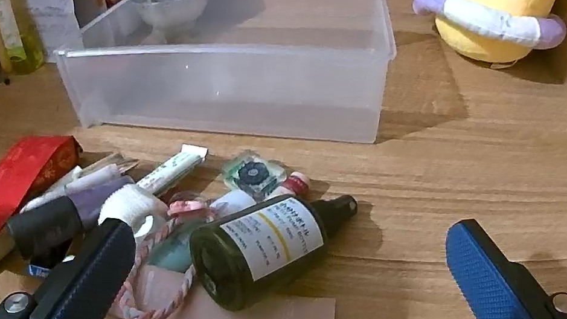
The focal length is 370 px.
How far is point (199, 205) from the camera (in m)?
0.188
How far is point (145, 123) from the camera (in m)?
0.293
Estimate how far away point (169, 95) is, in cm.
26.8
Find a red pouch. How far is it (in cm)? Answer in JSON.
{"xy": [35, 161], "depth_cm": 22.0}
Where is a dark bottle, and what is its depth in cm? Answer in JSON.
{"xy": [253, 251], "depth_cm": 14.5}
